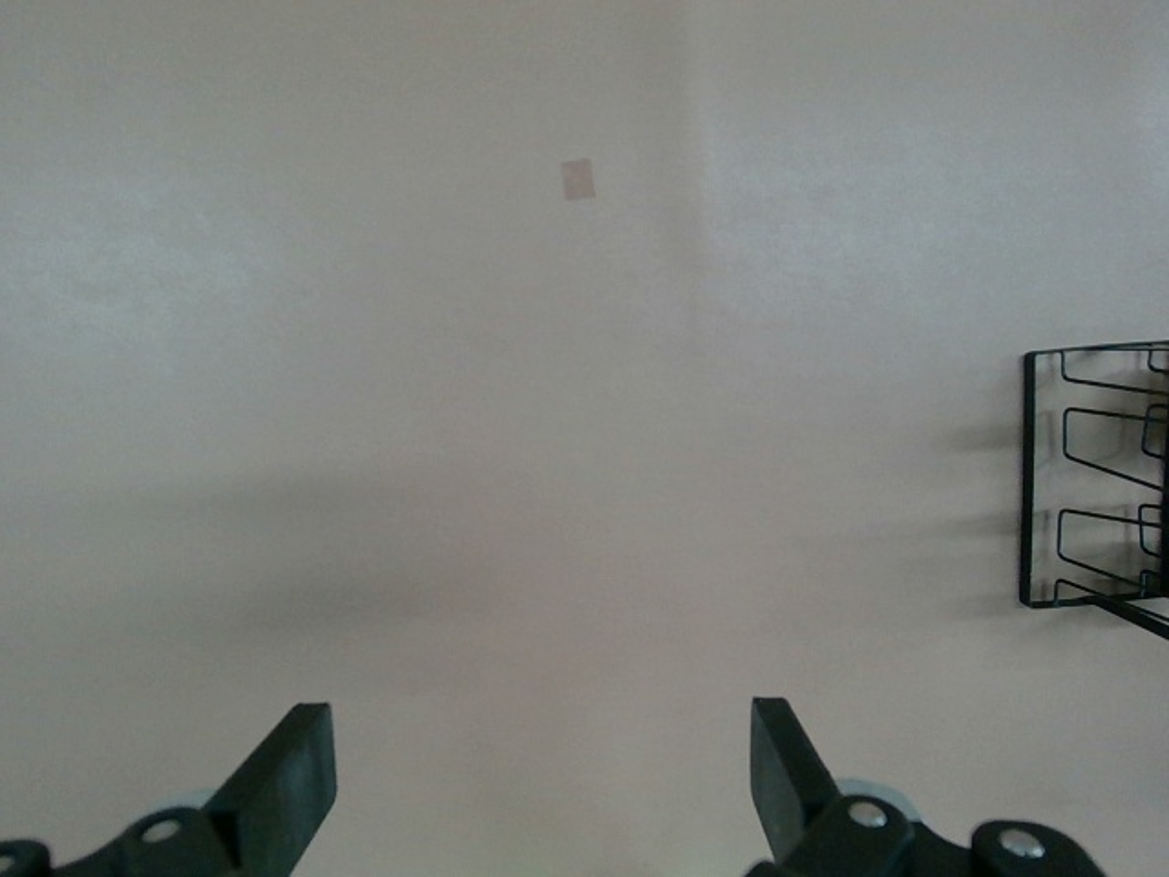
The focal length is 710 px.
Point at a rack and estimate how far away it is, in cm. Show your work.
Pixel: (1093, 516)
Edge pixels: (1094, 346), (1094, 605)
Apparent size = 605 - 346 = 259 px
Physical size ≈ 22.8 cm
Distance = focal length × physical size / apparent size = 710 × 22.8 / 259 = 62.5 cm
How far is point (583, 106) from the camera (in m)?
0.55
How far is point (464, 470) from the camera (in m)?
0.59
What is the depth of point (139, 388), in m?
0.57
